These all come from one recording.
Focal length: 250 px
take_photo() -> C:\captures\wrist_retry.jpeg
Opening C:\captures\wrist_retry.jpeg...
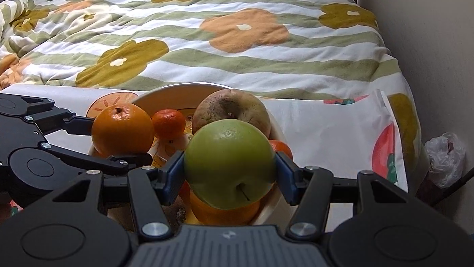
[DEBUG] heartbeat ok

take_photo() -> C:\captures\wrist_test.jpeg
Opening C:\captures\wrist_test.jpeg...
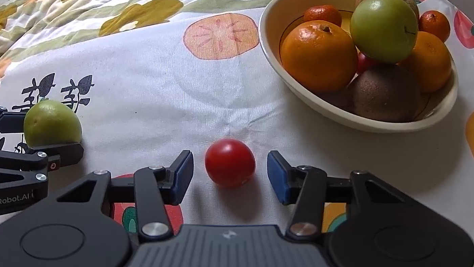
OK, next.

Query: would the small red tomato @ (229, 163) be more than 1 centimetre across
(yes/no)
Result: Yes
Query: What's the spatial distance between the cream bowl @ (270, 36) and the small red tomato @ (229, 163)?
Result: Around 12.2 centimetres
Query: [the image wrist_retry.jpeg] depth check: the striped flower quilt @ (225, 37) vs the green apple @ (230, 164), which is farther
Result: The striped flower quilt
